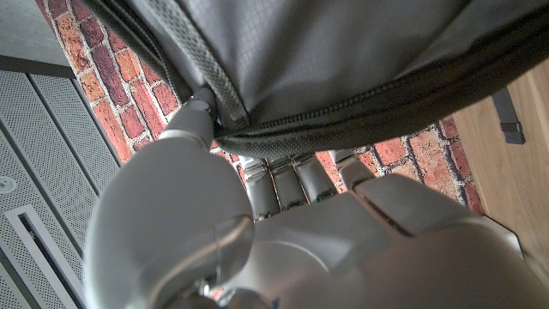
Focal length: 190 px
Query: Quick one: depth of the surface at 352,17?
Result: About 3 inches
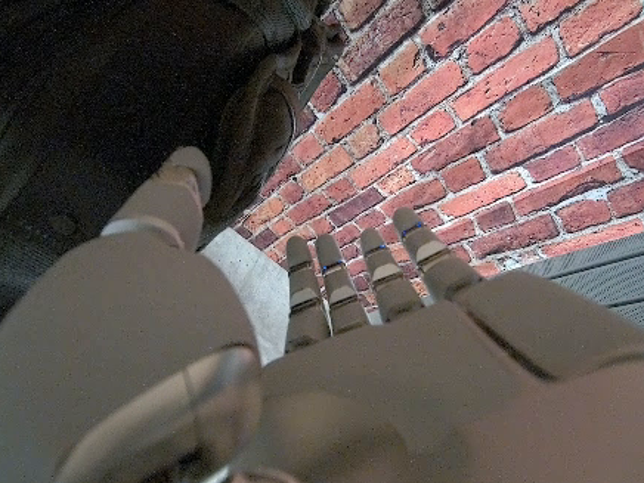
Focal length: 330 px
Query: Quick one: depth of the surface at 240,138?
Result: About 6 inches
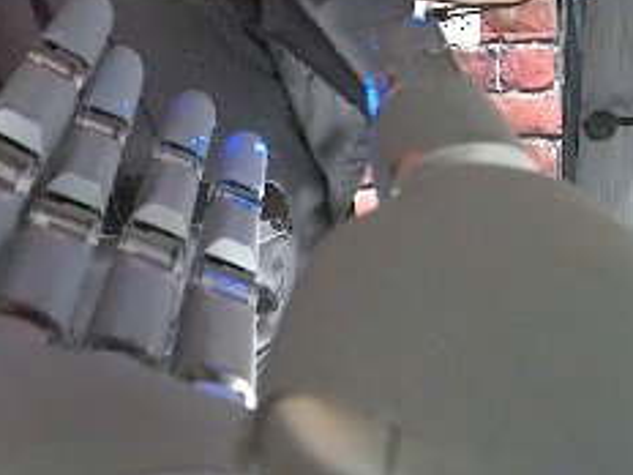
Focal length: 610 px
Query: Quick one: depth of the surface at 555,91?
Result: About 43 inches
